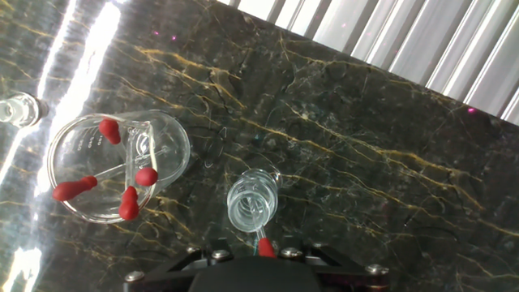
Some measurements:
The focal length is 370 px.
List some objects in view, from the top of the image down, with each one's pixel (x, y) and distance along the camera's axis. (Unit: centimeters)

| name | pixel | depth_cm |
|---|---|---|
| small clear glass bottle | [20, 109] | 38.3 |
| clear glass beaker | [55, 181] | 28.3 |
| small clear glass bottle | [252, 200] | 31.2 |

